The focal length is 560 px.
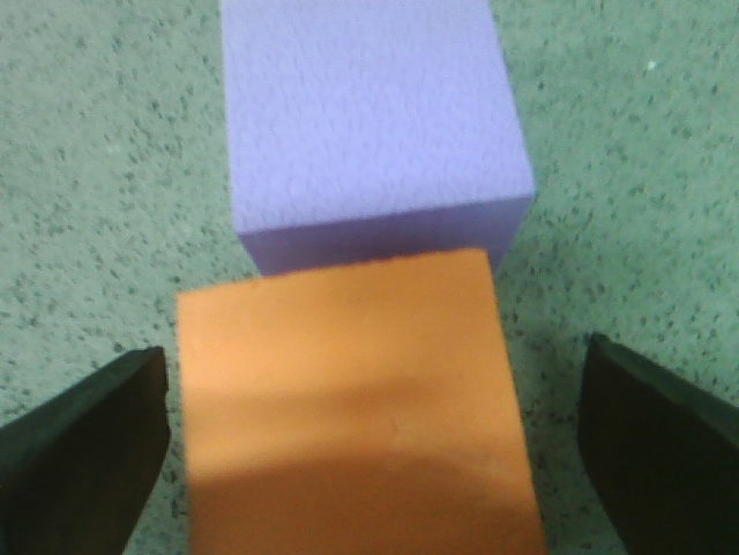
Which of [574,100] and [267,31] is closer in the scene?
[267,31]

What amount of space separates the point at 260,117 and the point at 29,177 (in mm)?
111

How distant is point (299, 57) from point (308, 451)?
3.23 inches

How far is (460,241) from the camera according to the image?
128 mm

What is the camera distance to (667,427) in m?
0.076

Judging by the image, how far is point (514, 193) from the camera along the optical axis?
0.111 meters

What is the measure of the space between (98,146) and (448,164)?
0.132m

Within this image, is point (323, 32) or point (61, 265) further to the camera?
point (61, 265)

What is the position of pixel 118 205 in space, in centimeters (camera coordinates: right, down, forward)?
(-8.1, -1.5, 18.2)

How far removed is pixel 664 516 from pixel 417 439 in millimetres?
38

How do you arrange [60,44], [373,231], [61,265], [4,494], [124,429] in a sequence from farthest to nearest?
[60,44], [61,265], [373,231], [124,429], [4,494]

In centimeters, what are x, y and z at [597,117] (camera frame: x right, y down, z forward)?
(7.4, -4.4, 18.6)

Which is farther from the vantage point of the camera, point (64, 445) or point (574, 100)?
point (574, 100)

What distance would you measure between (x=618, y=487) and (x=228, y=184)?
0.140 metres

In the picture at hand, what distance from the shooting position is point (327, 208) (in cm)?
11.2

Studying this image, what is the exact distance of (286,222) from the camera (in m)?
0.112

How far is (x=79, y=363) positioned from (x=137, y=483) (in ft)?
0.297

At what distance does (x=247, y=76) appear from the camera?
0.408 feet

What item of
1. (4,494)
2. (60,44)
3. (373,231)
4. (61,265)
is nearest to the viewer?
(4,494)

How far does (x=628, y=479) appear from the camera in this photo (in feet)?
0.276

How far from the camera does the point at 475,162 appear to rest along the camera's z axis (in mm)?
114

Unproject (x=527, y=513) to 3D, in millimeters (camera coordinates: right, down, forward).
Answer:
(25, 42, 91)

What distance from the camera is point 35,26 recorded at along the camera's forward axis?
0.211m
